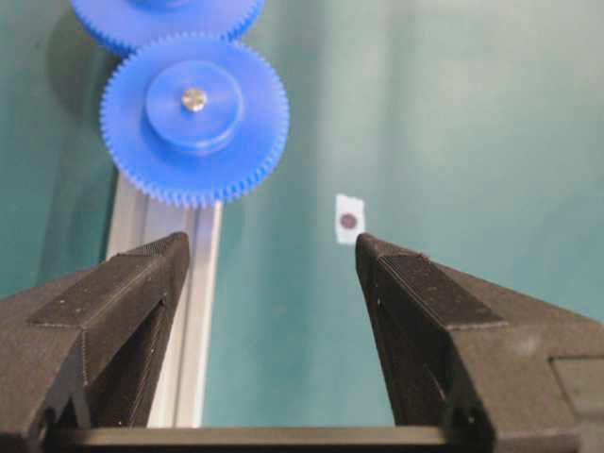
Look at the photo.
Measured point to point, the shaft @ [195, 97] and pixel [351, 302] are 150 mm apart.
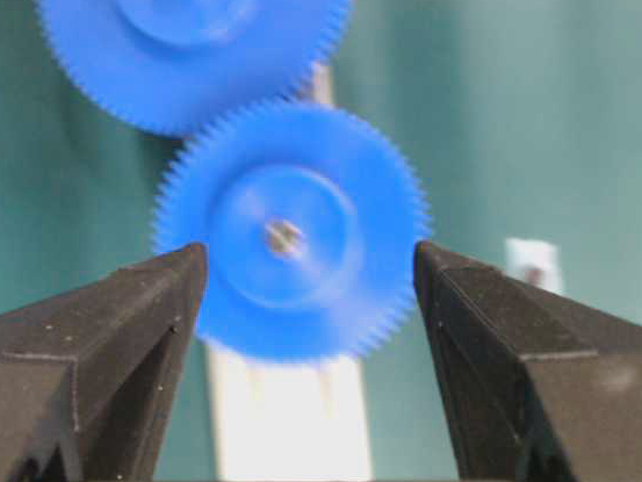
Measured point to point, the larger gear @ [189, 24] and pixel [374, 467] are 196 mm apart.
